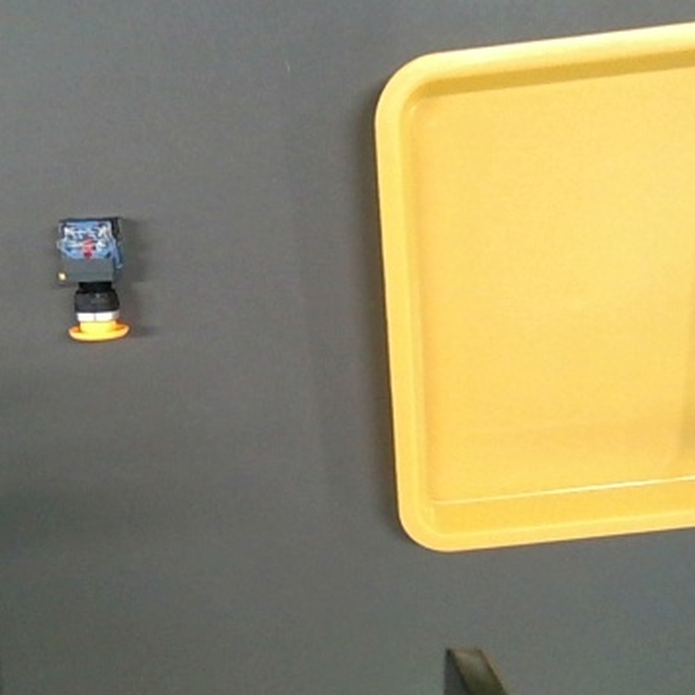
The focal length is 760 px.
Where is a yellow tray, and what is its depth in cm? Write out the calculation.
Location: (598, 196)
Endpoints: (598, 36), (629, 531)
Size in the image = √((629 - 598)² + (531 - 36)²) = 496 px
Actual size ≈ 33.0 cm
Depth = focal length × actual size / size in the image = 760 × 33.0 / 496 = 50.6 cm
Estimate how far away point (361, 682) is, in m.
0.631
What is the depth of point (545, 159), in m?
0.478
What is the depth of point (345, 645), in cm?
61.7
